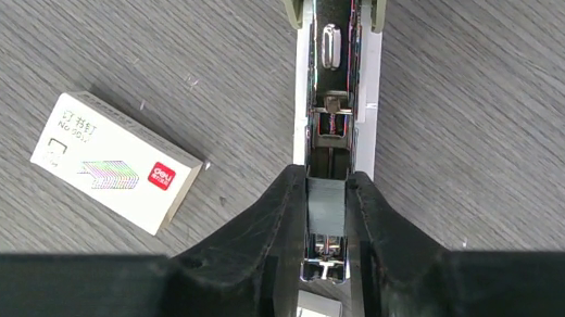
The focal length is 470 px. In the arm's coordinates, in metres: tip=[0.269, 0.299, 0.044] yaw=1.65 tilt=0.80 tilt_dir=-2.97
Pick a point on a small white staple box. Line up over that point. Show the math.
Small white staple box: at (109, 157)
Going straight down, the gripper lands at: (324, 180)
Offset right in the picture: about -0.080 m
Offset up in the picture: about 0.003 m
Picture right, in the arm's axes = (cos(yaw), sin(yaw)) = (cos(1.65), sin(1.65)) = (-0.079, 0.997)
Picture up, in the arm's axes = (-sin(yaw), cos(yaw)) = (-0.997, -0.079)
Move = offset right * picture right + offset up * picture up = -0.080 * (-0.079, 0.997) + 0.003 * (-0.997, -0.079) = (0.003, -0.080) m
Goal = tip + move = (0.269, 0.299) + (0.003, -0.080) = (0.272, 0.219) m
Distance to move = sqrt(0.003^2 + (-0.080)^2) = 0.080 m
Already lined up (within 0.02 m)? 0.080 >= 0.02, so no
